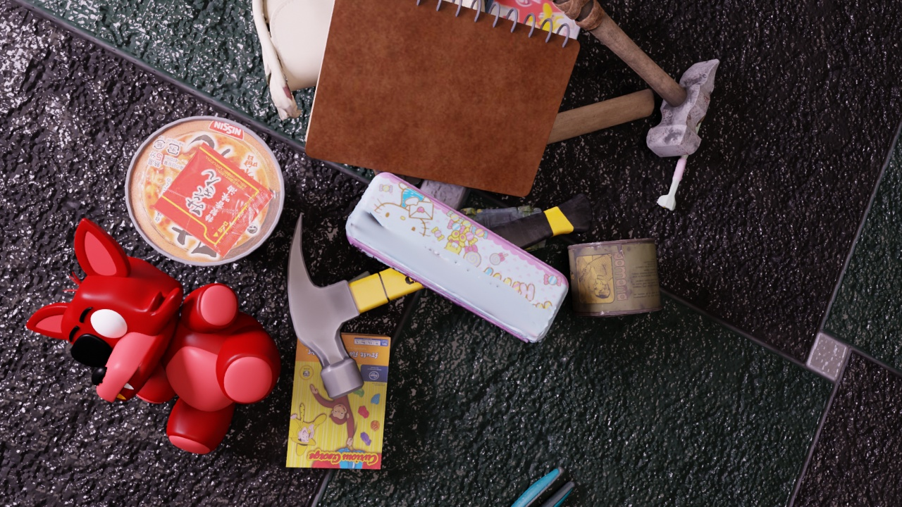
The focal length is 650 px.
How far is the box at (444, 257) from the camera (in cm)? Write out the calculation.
Endpoints: (359, 202), (556, 314)
Real size ≈ 21.2 cm
Apparent size = √((556 − 359)² + (314 − 202)²) = 227 px
Depth = focal length × real size ÷ apparent size = 650 × 21.2 ÷ 227 = 60.7 cm
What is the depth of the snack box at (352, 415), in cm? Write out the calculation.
Endpoints: (343, 333), (343, 468)
Real size ≈ 13.3 cm
Apparent size = 468 − 333 = 135 px
Depth = focal length × real size ÷ apparent size = 650 × 13.3 ÷ 135 = 64.0 cm
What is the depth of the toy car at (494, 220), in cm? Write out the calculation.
Endpoints: (461, 212), (541, 210)
Real size ≈ 8.4 cm
Apparent size = √((541 − 461)² + (212 − 210)²) = 80 px
Depth = focal length × real size ÷ apparent size = 650 × 8.4 ÷ 80 = 68.2 cm
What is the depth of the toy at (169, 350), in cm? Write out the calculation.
Endpoints: (75, 243), (280, 374)
Real size ≈ 21.2 cm
Apparent size = √((280 − 75)² + (374 − 243)²) = 243 px
Depth = focal length × real size ÷ apparent size = 650 × 21.2 ÷ 243 = 56.7 cm
